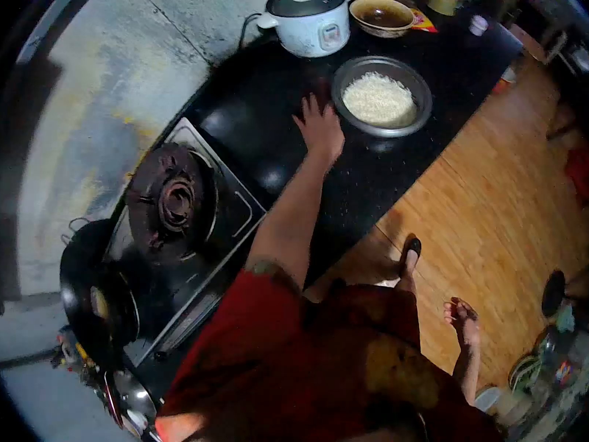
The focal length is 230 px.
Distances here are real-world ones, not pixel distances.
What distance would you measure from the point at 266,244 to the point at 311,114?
12.42 inches

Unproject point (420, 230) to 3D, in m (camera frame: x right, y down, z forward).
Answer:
(0.685, 0.054, 1.108)

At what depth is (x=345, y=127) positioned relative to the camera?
451mm

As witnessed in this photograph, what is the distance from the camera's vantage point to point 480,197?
1020mm

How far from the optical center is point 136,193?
454mm

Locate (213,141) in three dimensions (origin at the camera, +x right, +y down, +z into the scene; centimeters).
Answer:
(-21.0, -20.1, 53.0)

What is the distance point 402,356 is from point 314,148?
0.38 metres

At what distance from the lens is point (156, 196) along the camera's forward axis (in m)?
0.45

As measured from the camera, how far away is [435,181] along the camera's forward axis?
1.09 meters

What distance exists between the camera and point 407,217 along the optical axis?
1.12 metres

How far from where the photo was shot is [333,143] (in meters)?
0.41

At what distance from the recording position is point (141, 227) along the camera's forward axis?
0.43 meters

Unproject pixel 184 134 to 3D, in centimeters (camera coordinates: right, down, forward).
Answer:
(-24.4, -18.9, 43.1)

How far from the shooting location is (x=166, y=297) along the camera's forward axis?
1.419 feet
